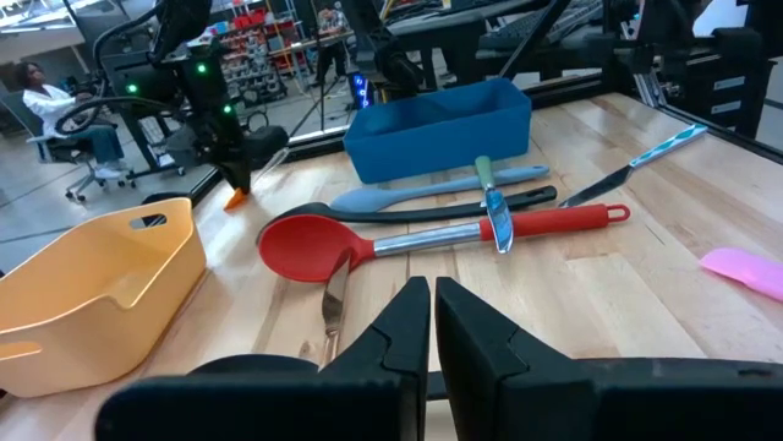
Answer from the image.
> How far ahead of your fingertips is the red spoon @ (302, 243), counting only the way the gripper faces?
10.1 inches
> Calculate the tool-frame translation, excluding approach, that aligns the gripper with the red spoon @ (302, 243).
left by 3.9 inches and down by 3.6 inches
